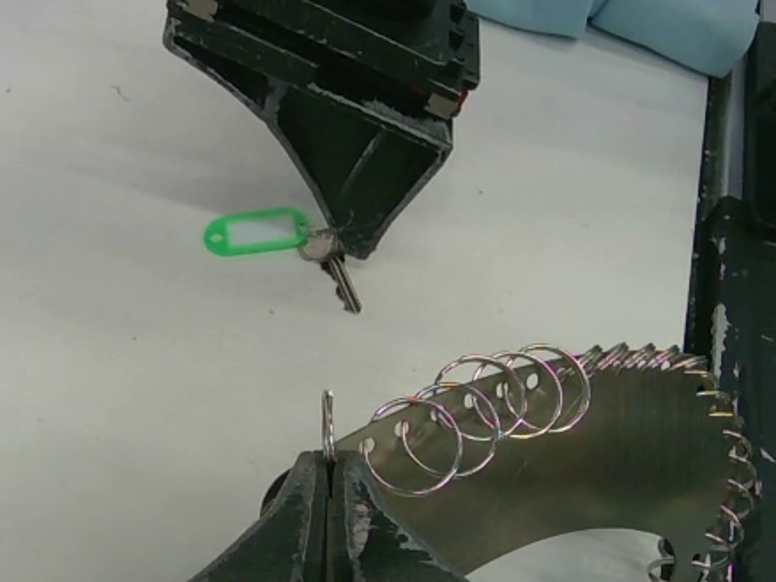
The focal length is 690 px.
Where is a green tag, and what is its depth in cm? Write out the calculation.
Location: (266, 230)
Opposite edges: (204, 239), (309, 225)
Size in pixels = √((309 − 204)² + (239 − 225)²) = 106 px
True size ≈ 4.9 cm
Distance from the camera = focal length × true size / size in pixels = 690 × 4.9 / 106 = 31.9 cm
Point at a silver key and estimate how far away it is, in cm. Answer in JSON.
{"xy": [324, 248], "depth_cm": 31.3}
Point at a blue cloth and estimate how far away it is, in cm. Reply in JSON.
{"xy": [681, 4], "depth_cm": 39.8}
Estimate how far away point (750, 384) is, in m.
0.287
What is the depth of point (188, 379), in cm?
27.3
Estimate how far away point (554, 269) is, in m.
0.319
